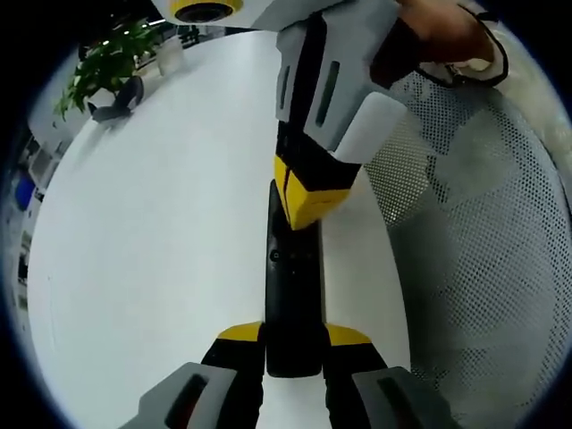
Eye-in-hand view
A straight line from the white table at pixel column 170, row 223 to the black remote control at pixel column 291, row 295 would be 13.1 centimeters long.
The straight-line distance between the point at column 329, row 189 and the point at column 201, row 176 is 14.8 centimeters.
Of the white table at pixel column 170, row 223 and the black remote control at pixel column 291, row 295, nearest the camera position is the black remote control.
